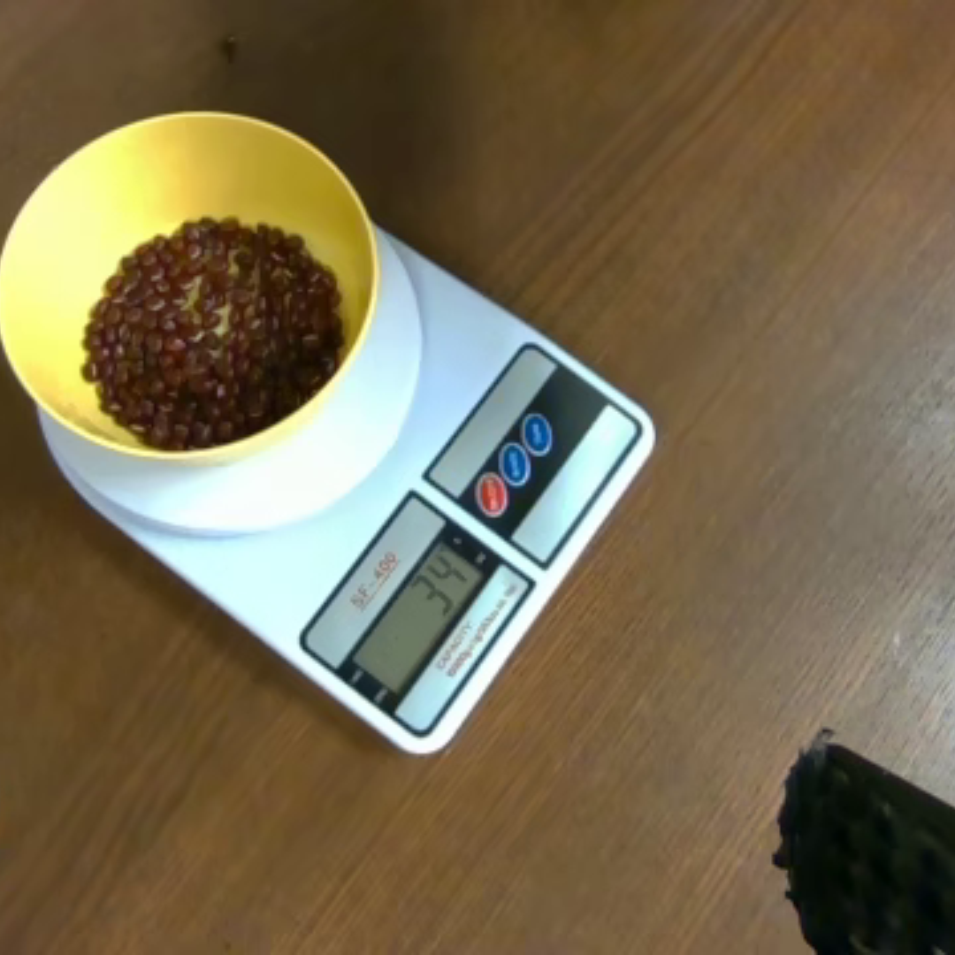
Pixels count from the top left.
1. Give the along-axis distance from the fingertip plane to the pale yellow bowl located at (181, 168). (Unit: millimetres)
246 mm
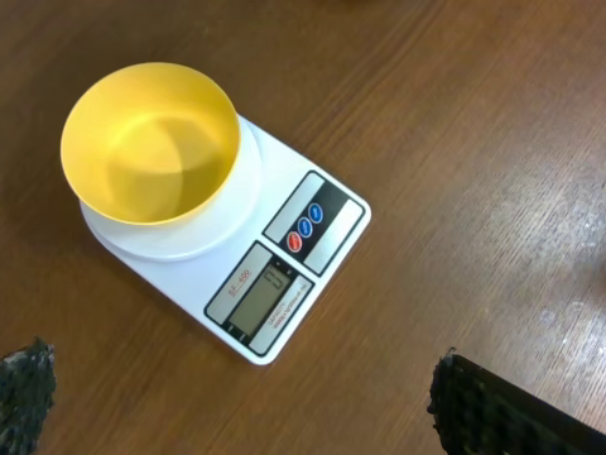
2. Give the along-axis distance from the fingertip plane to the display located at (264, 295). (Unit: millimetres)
183 mm
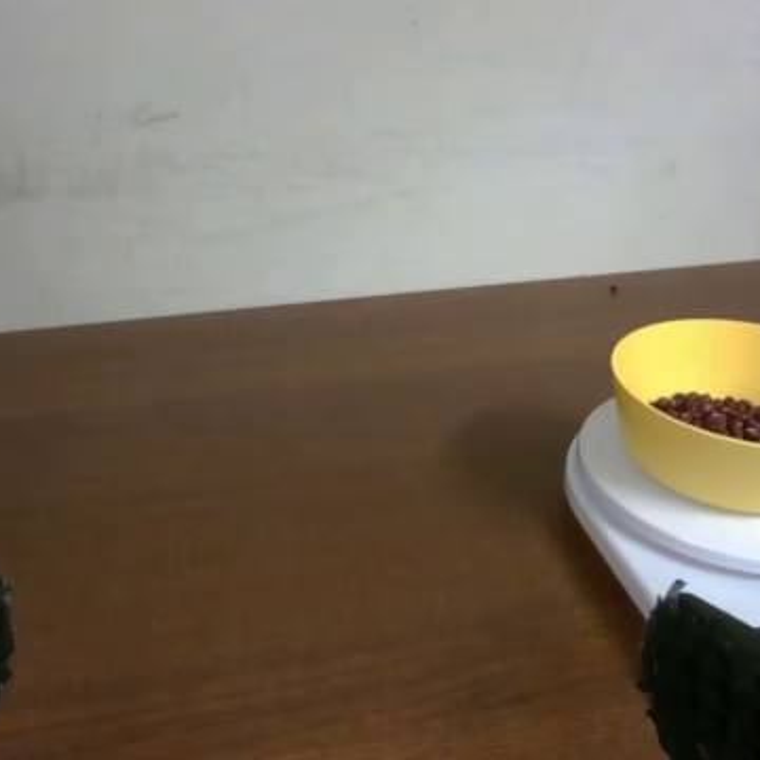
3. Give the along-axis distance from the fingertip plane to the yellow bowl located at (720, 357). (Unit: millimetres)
269 mm
